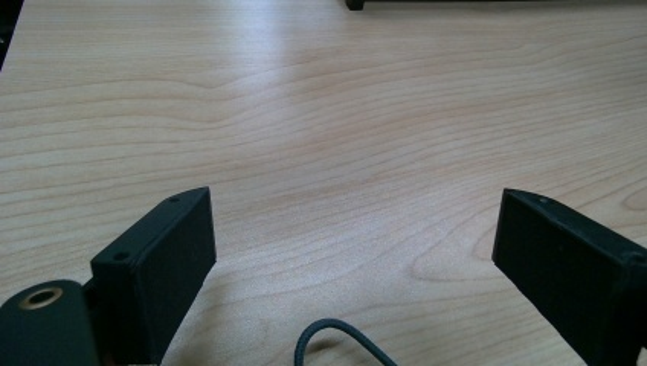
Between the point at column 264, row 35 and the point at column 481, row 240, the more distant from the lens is the point at column 264, row 35.
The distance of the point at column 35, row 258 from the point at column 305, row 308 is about 8.9 cm.
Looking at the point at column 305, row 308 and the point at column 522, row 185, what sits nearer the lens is the point at column 305, row 308.
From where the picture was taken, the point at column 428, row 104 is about 18.2 cm away.
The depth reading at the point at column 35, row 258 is 10.6 cm.
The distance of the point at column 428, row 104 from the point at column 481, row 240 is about 8.2 cm.
